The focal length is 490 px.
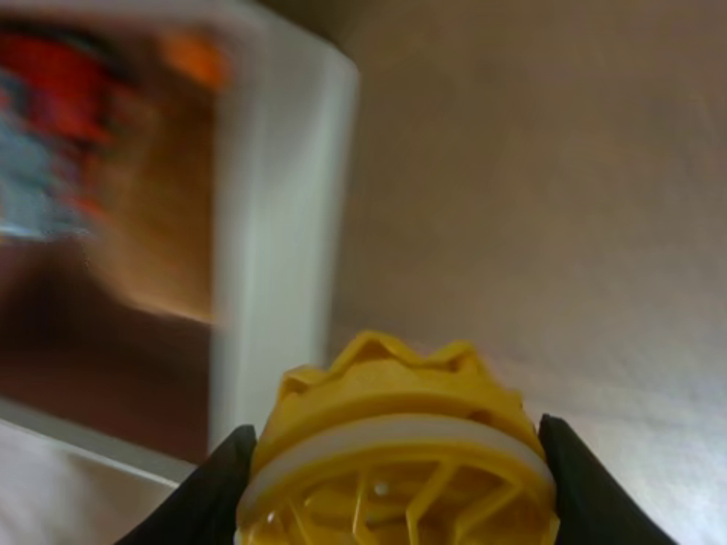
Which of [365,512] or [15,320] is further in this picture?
[15,320]

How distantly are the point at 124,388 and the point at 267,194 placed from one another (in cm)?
17.5

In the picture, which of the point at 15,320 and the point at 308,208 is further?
the point at 15,320

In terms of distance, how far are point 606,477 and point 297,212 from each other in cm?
17.2

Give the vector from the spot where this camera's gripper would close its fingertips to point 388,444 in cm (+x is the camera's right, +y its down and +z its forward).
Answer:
(0.1, -1.1, -2.8)

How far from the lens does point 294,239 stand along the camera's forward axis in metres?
0.219

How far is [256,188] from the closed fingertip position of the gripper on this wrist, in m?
0.113

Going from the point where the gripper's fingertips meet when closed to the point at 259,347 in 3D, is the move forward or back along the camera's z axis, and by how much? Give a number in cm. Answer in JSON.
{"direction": "forward", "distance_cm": 11.8}

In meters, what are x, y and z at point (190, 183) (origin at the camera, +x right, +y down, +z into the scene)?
(-0.075, -0.039, 0.216)

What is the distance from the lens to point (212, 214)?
0.213 metres

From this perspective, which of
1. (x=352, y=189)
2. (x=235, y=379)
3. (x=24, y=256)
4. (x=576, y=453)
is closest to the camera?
(x=576, y=453)

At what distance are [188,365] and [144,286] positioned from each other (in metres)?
0.103

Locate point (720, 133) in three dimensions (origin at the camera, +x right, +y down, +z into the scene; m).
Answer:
(0.151, -0.059, 0.202)

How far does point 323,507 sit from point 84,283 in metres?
0.308

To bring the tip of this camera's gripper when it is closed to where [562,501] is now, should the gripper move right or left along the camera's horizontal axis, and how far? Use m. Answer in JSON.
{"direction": "right", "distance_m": 0.024}

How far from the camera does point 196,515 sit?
6.2 cm

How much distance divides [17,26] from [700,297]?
0.342m

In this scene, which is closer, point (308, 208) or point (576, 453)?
point (576, 453)

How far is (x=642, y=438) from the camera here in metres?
0.237

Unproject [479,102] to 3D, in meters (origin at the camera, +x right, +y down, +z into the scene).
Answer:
(0.055, -0.080, 0.229)

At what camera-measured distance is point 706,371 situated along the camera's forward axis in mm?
222

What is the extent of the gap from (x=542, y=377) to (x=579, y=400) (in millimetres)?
21

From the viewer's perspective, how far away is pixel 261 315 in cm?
20.5

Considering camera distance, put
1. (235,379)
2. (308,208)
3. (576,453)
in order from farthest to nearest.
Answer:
(308,208) → (235,379) → (576,453)

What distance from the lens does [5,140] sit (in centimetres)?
23.1

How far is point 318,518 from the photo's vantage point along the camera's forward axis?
7.2 cm

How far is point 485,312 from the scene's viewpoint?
0.249m
